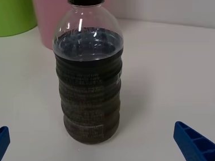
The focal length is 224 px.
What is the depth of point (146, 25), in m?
0.518
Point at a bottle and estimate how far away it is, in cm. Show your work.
Pixel: (89, 66)
Endpoints: (55, 58), (121, 58)
Apparent span = 121 - 55 = 66 px
True span: about 6.2 cm
Distance = focal length * true span / apparent span = 224 * 6.2 / 66 = 21.0 cm
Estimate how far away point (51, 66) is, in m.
0.397
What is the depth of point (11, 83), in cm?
36.0
